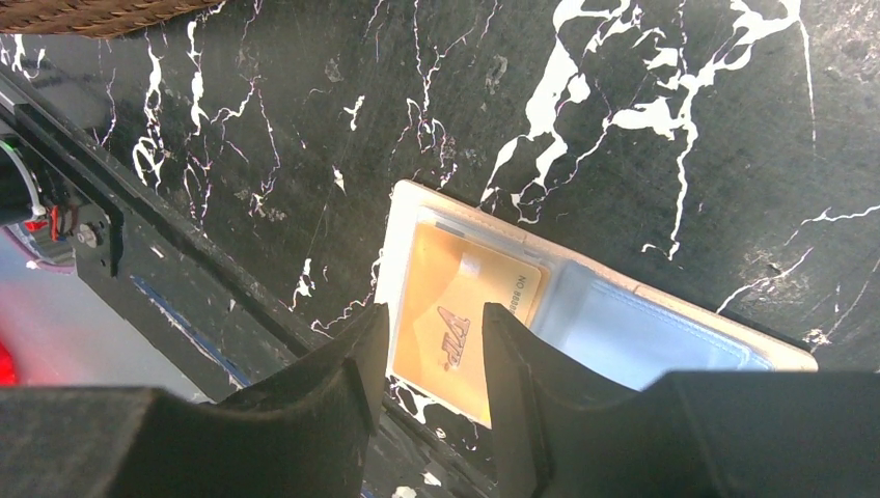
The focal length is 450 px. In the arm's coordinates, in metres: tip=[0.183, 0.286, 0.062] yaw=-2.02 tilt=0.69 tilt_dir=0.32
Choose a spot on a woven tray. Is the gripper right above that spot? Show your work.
Woven tray: pixel (72, 20)
Spot straight below the gripper: (468, 264)
Offset right in the picture ≈ -0.164 m
Offset up in the picture ≈ 0.091 m
Picture right, in the arm's axes = (cos(yaw), sin(yaw)) = (cos(-2.02), sin(-2.02)) = (-0.434, -0.901)
Picture up, in the arm's axes = (-sin(yaw), cos(yaw)) = (0.901, -0.434)
Move = offset right × picture right + offset up × picture up = -0.164 × (-0.434, -0.901) + 0.091 × (0.901, -0.434) = (0.153, 0.108) m
New position = tip + move = (0.183, 0.286) + (0.153, 0.108) = (0.336, 0.394) m
Distance to move = √(0.153² + 0.108²) = 0.187 m
Lined up (within 0.02 m)? 0.187 ≥ 0.02, so no
